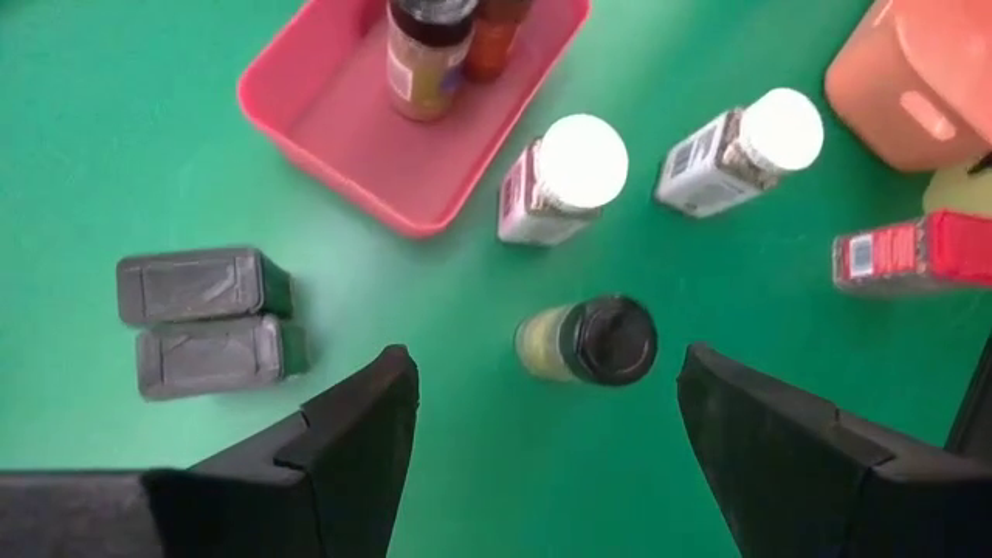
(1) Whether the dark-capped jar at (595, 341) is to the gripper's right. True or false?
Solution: true
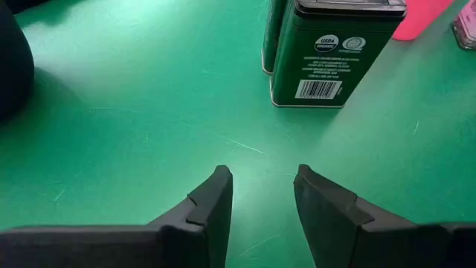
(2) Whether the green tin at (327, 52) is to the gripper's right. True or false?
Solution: true
